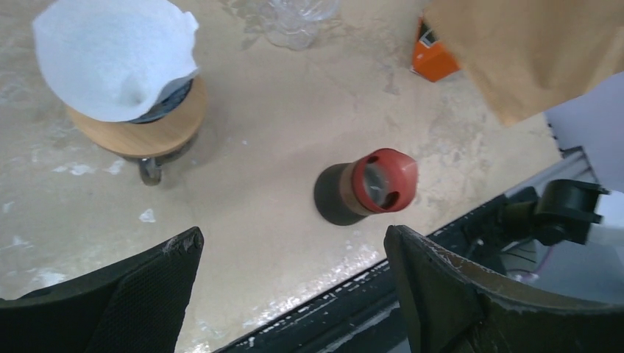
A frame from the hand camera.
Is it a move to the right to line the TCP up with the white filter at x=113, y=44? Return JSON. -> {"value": false}
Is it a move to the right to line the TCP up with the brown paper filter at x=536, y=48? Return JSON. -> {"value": true}
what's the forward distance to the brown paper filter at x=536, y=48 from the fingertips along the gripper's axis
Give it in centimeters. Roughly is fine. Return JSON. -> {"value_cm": 12}
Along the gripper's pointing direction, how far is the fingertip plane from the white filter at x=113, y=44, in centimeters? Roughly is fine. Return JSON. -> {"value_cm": 15}
